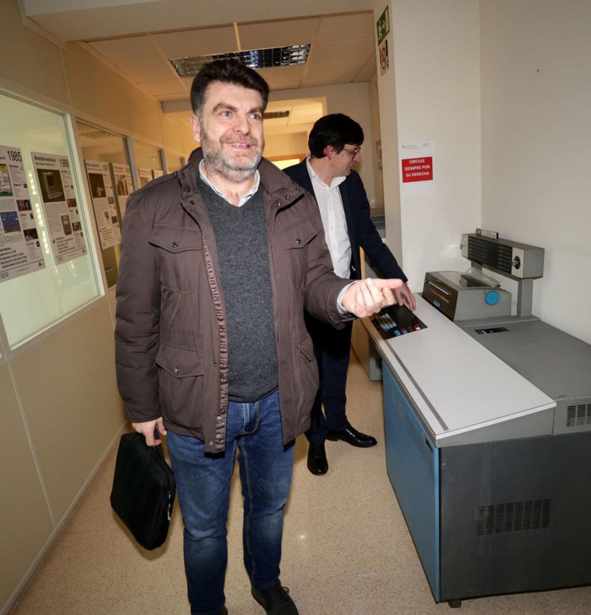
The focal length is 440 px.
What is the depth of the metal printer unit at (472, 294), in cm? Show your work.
Edge pixels: (426, 301), (510, 293)
Real span ≈ 37.0 cm
Span in the image = sqrt((510 - 426)^2 + (301 - 293)^2) = 84 px
Depth = focal length * real span / span in the image = 440 * 37.0 / 84 = 193.8 cm
